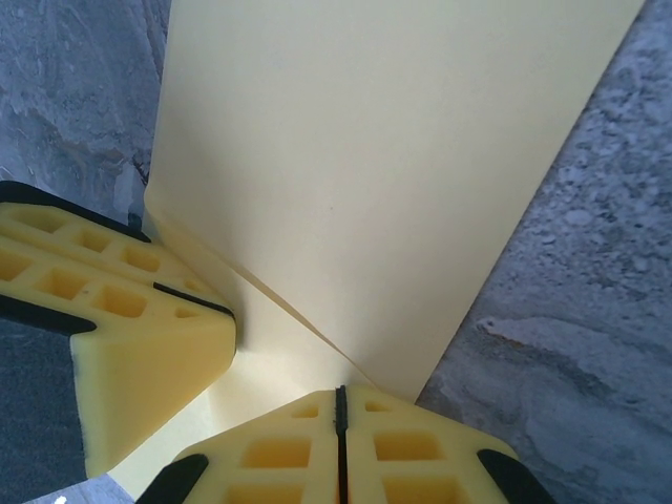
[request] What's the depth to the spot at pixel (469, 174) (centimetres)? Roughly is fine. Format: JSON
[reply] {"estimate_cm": 7}
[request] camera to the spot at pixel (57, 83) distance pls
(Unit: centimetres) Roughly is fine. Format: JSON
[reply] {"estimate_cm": 14}
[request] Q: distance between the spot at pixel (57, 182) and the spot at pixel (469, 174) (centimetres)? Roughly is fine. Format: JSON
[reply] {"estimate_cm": 15}
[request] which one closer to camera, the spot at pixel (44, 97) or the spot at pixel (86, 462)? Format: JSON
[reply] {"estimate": "spot at pixel (86, 462)"}
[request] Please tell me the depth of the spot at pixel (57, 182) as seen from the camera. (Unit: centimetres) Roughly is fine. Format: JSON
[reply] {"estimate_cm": 15}
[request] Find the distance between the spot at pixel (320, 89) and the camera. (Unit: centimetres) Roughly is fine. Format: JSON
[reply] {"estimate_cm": 8}
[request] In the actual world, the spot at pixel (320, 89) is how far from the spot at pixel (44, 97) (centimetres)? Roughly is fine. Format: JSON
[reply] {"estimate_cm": 12}
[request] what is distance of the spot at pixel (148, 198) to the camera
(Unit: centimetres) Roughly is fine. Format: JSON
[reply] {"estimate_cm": 12}
